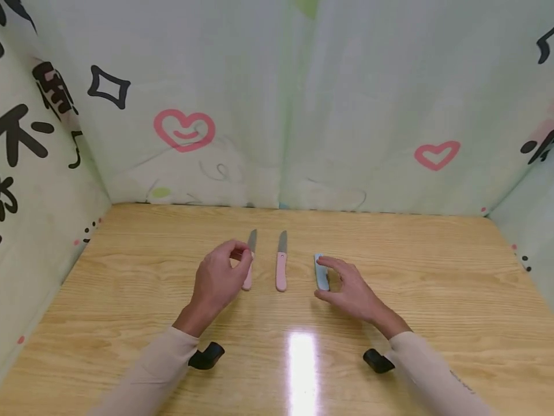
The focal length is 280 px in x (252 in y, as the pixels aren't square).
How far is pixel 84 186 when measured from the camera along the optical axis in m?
0.609

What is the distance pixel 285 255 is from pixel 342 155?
10.80 inches

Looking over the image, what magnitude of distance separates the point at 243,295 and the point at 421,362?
0.321 m

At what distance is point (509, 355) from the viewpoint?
0.511m

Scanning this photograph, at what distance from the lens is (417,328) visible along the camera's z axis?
1.754 ft

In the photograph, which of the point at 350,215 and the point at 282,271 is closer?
the point at 282,271

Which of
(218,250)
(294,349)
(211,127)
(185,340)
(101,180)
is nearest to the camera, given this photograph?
(185,340)

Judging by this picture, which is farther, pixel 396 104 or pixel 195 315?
pixel 396 104

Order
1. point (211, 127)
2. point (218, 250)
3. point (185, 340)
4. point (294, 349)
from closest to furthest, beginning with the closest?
point (185, 340), point (218, 250), point (294, 349), point (211, 127)

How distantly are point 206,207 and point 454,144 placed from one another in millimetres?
589

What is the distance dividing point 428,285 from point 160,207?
26.13 inches

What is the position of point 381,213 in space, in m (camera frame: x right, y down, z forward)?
(0.273, 0.015, 0.748)

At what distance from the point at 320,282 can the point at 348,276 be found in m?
0.100

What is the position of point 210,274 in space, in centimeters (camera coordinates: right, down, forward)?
(-9.9, 11.0, 41.8)

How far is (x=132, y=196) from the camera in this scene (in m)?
0.719

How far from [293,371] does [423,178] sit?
523 millimetres

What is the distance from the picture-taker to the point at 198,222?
69.5 centimetres

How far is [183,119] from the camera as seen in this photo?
0.567 meters

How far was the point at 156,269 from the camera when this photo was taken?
1.981 feet

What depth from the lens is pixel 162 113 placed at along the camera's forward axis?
554 mm

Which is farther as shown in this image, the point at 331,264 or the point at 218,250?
the point at 331,264

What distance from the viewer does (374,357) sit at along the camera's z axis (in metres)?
0.448

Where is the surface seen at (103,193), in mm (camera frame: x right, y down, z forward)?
(-434, -39, 690)
